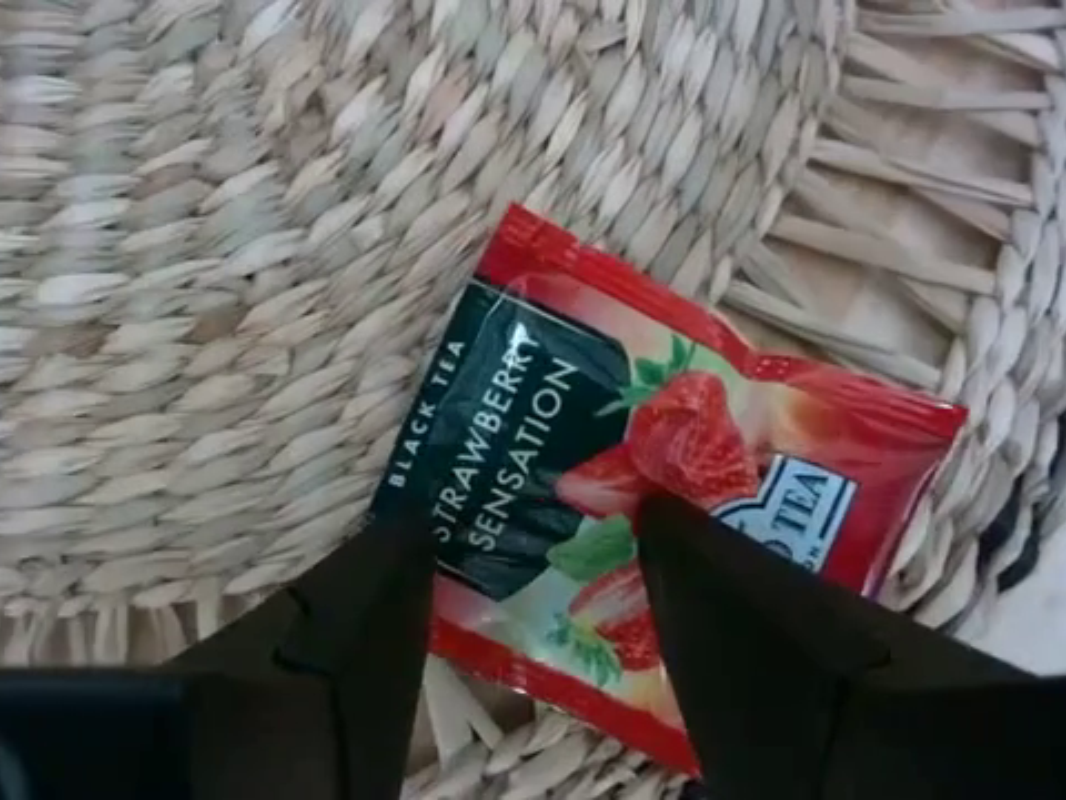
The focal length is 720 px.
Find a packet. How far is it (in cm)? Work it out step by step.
Location: (598, 396)
Endpoints: (552, 702), (727, 326)
Size in pixels = √((727 - 552)² + (702 - 326)²) = 415 px
Actual size ≈ 6.2 cm
Distance from the camera = focal length · actual size / size in pixels = 720 · 6.2 / 415 = 10.8 cm
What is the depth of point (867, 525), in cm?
10.7
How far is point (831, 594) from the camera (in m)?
0.072
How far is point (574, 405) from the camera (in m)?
0.103
